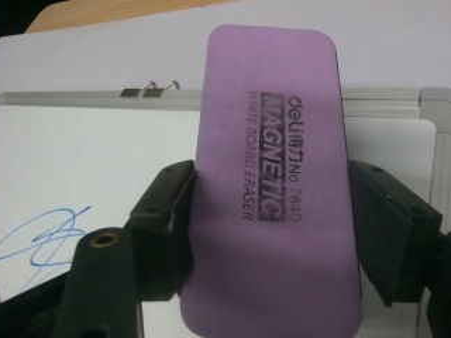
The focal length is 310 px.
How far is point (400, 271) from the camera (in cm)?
6.9
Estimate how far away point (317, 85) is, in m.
0.100
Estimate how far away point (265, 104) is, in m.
0.097
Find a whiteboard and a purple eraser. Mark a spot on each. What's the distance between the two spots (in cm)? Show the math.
Whiteboard: pixel (50, 178), depth ≈ 24.1 cm
Purple eraser: pixel (271, 286), depth ≈ 8.0 cm
Offset across the image ≈ 16.0 cm
Depth offset = 24.1 - 8.0 = 16.1 cm
Straight-line distance = √(offset across the image² + depth offset²) = √(16.0² + 16.1²) = 22.7 cm
